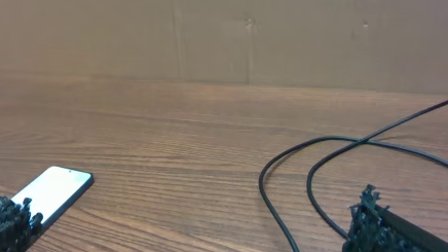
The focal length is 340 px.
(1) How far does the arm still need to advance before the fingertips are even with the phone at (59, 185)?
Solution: 0.258 m
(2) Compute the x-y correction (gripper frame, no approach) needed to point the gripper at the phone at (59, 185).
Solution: 0.168 m left and 0.204 m down
